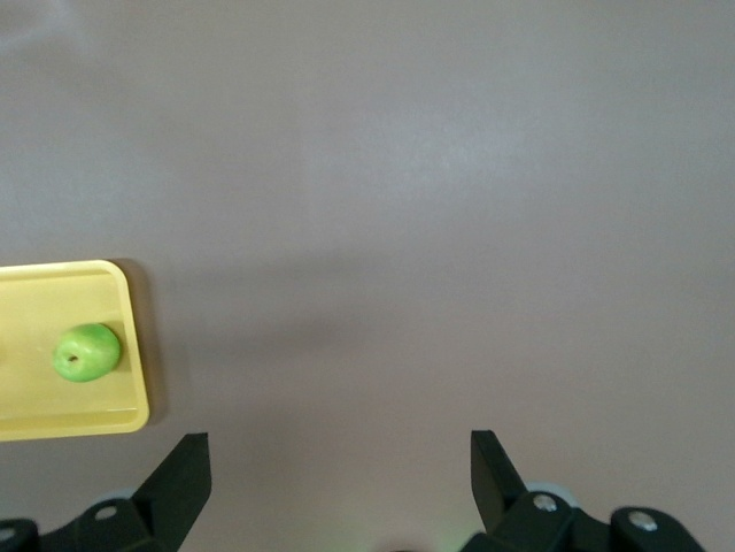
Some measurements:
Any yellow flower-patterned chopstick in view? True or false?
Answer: False.
Please compute the straight-line distance between point (x=667, y=437) and the apple @ (x=85, y=351). Answer in a sentence.
Answer: The direct distance between point (x=667, y=437) and the apple @ (x=85, y=351) works out to 34.2 inches.
